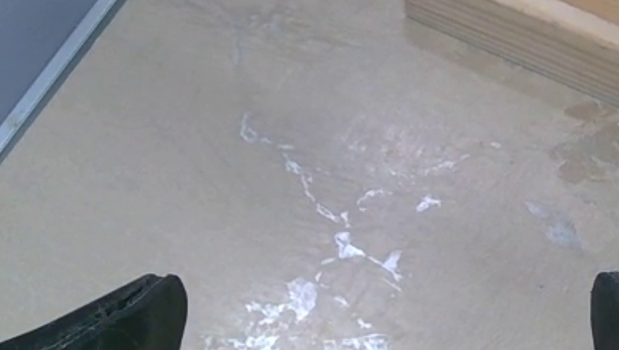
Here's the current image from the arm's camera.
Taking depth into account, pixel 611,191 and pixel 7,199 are 12.9 in apart.
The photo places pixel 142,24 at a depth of 16.6 in.
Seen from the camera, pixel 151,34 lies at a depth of 16.5 in.
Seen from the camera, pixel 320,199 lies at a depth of 14.7 in.
